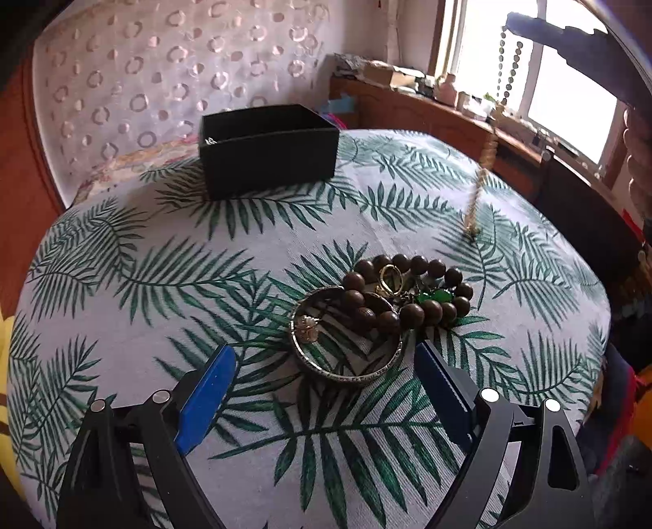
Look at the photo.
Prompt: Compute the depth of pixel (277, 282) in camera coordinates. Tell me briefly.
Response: The distance from the camera to pixel (277, 282) is 156 mm.

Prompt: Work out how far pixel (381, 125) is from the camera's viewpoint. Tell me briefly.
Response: The range from the camera to pixel (381, 125) is 1523 mm.

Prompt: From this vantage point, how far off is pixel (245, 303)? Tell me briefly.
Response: The camera is separated from pixel (245, 303) by 144 mm.

